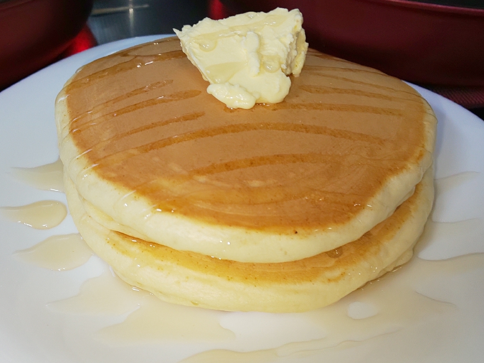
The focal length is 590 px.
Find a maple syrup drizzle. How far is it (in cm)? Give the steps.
Location: (37, 214)
Endpoints: (1, 214), (67, 212)
Size in pixels = sqrt((67 - 1)^2 + (214 - 212)^2) = 66 px
True size ≈ 2.6 cm
Distance from the camera = focal length * true size / size in pixels = 590 * 2.6 / 66 = 23.2 cm
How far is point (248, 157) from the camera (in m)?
0.205
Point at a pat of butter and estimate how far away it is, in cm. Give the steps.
Location: (247, 54)
Endpoints: (188, 57), (305, 51)
Size in pixels = sqrt((305 - 188)^2 + (57 - 51)^2) = 117 px
True size ≈ 4.7 cm
Distance from the camera = focal length * true size / size in pixels = 590 * 4.7 / 117 = 23.7 cm
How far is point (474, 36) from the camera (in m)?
0.274
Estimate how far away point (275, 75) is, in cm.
22.8
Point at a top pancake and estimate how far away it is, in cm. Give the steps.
Location: (240, 153)
Endpoints: (62, 143), (427, 165)
Size in pixels = sqrt((427 - 62)^2 + (165 - 143)^2) = 366 px
True size ≈ 13.1 cm
Distance from the camera = focal length * true size / size in pixels = 590 * 13.1 / 366 = 21.1 cm
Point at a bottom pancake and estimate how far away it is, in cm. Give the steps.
Location: (259, 277)
Endpoints: (112, 268), (411, 255)
Size in pixels = sqrt((411 - 112)^2 + (268 - 255)^2) = 299 px
True size ≈ 10.3 cm
Distance from the camera = focal length * true size / size in pixels = 590 * 10.3 / 299 = 20.3 cm
